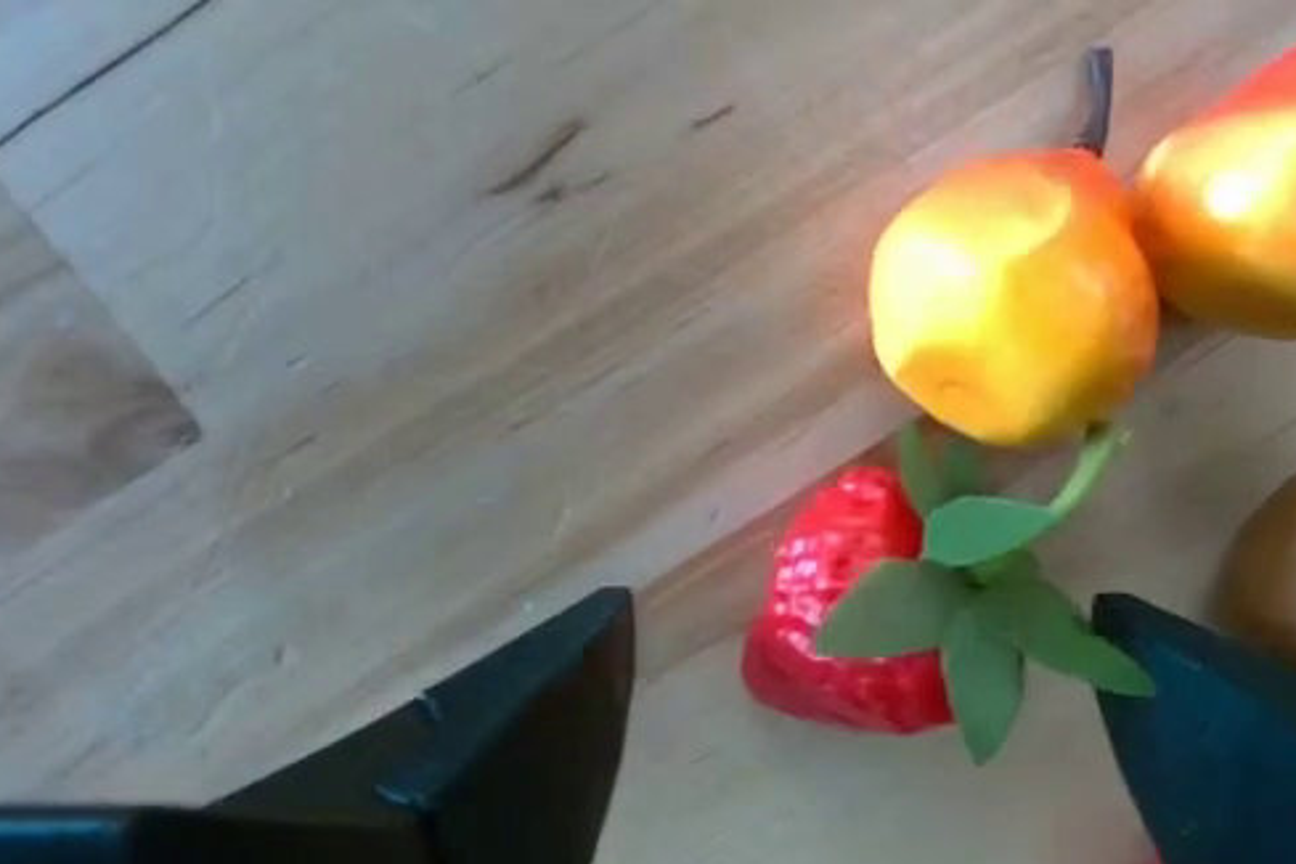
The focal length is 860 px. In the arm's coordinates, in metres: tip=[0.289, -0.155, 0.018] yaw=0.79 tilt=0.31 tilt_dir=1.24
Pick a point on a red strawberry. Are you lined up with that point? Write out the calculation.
Red strawberry: pixel (841, 637)
Where the gripper would land: (858, 633)
Offset right in the picture ≈ -0.007 m
Offset up in the picture ≈ 0.006 m
Picture right, in the arm's axes = (cos(yaw), sin(yaw)) = (cos(0.79), sin(0.79)) = (0.704, 0.710)
Picture up, in the arm's axes = (-sin(yaw), cos(yaw)) = (-0.710, 0.704)
Move = offset right × picture right + offset up × picture up = -0.007 × (0.704, 0.710) + 0.006 × (-0.710, 0.704) = (-0.009, -0.001) m
New position = tip + move = (0.289, -0.155) + (-0.009, -0.001) = (0.280, -0.156) m
Length of the move = √((-0.009)² + (-0.001)²) = 0.009 m
Lined up (within 0.02 m)? 0.009 < 0.02, so yes
